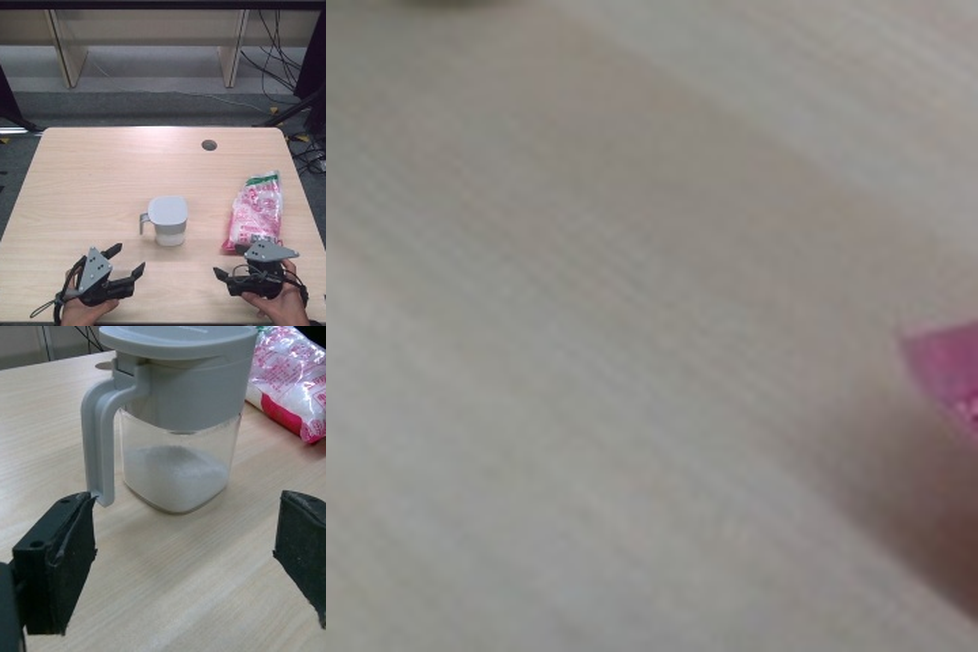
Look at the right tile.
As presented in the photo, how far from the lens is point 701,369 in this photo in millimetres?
171

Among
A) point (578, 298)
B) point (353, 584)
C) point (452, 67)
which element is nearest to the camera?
point (353, 584)

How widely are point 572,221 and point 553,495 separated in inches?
1.67

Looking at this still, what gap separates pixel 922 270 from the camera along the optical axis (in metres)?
0.182

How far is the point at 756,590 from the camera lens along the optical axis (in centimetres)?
15.6

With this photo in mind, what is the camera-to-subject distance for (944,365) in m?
0.152

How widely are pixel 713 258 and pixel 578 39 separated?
0.047 meters

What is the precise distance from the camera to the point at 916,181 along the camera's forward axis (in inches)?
7.48

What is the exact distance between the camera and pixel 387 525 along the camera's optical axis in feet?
0.514

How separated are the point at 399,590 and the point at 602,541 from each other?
0.025 m

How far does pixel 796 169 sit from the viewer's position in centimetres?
19.0

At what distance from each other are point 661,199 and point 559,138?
1.8 cm

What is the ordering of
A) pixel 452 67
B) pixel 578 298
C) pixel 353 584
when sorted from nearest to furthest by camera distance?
pixel 353 584, pixel 578 298, pixel 452 67

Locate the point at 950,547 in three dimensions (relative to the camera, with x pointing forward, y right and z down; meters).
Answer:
(0.160, 0.035, 0.026)

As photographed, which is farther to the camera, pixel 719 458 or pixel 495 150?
pixel 495 150

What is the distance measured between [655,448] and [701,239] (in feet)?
0.109

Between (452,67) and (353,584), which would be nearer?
(353,584)

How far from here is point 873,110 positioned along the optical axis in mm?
197

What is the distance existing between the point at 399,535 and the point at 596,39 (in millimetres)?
88

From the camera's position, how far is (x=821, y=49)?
20.3 centimetres

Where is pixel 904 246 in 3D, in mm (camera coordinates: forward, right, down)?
(184, 34, -11)

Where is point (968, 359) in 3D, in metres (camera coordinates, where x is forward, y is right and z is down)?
(0.152, 0.035, 0.003)
